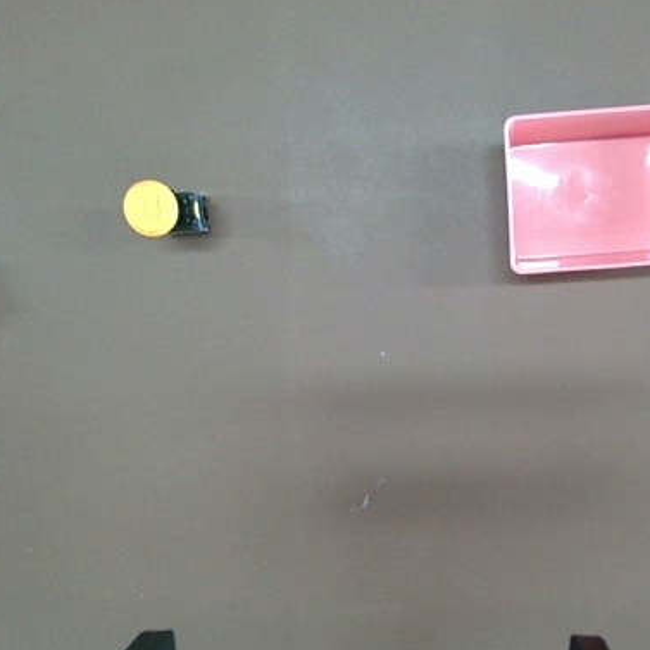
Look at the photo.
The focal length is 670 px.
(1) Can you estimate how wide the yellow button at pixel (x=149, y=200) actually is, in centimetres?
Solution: Approximately 3.8 centimetres.
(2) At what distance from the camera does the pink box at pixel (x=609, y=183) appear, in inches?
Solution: Approximately 21.1 inches.
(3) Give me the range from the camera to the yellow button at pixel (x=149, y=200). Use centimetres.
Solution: Approximately 47.1 centimetres.
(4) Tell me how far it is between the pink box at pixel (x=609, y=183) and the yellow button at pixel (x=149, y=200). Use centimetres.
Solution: Approximately 35.2 centimetres.
